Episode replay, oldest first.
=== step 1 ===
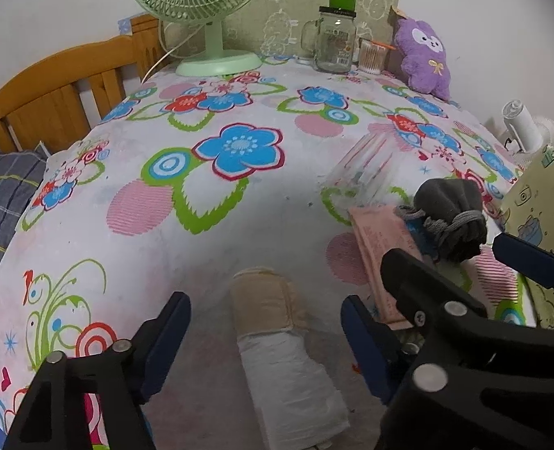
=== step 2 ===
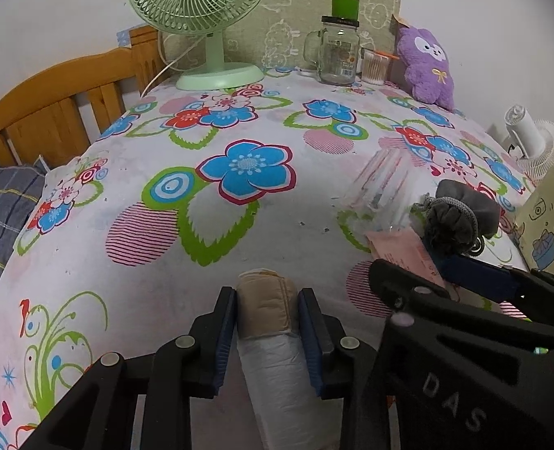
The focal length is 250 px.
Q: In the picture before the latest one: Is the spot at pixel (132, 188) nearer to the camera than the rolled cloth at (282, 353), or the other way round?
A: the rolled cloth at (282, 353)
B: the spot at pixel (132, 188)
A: A
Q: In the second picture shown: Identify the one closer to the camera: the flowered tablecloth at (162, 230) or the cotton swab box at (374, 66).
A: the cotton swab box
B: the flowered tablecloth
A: B
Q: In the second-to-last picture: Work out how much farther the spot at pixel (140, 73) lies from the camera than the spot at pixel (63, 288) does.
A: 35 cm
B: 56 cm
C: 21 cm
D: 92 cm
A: A
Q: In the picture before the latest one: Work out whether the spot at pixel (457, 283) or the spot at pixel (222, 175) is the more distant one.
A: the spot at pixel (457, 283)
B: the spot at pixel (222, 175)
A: B
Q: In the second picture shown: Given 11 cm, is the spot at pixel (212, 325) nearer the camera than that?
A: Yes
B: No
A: A
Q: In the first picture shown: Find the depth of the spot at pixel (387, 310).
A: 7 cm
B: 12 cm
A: B
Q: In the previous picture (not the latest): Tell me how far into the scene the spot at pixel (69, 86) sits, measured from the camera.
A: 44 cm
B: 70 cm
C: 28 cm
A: A
